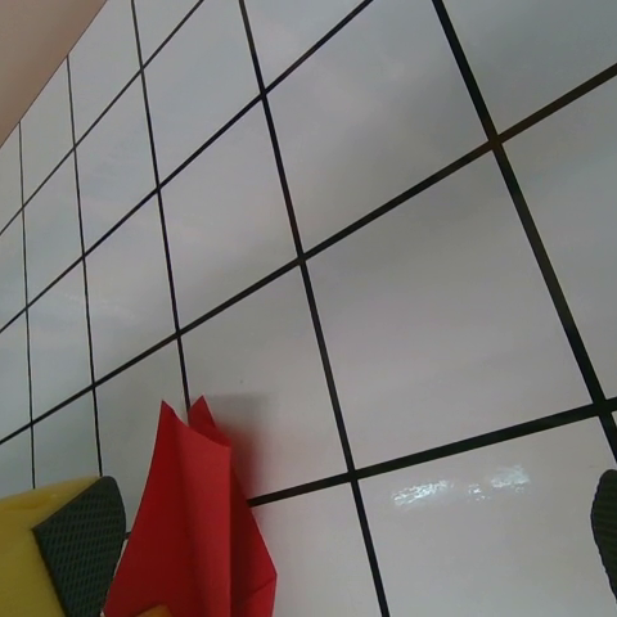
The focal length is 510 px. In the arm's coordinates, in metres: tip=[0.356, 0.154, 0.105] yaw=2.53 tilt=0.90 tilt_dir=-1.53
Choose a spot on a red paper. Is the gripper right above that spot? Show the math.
Red paper: at (197, 559)
Where the gripper would land: (534, 463)
Gap right in the picture ≈ -0.155 m
Gap up in the picture ≈ -0.047 m
Picture right, in the arm's axes = (cos(yaw), sin(yaw)) = (cos(2.53), sin(2.53)) = (-0.819, 0.574)
Picture up, in the arm's axes = (-sin(yaw), cos(yaw)) = (-0.574, -0.819)
Move = gap right * picture right + gap up * picture up = -0.155 * (-0.819, 0.574) + (-0.047) * (-0.574, -0.819) = (0.154, -0.050) m
Goal = tip + move = (0.356, 0.154) + (0.154, -0.050) = (0.510, 0.104) m
Distance to move = sqrt(0.154^2 + (-0.050)^2) = 0.162 m
Lined up (within 0.02 m)? 0.162 >= 0.02, so no
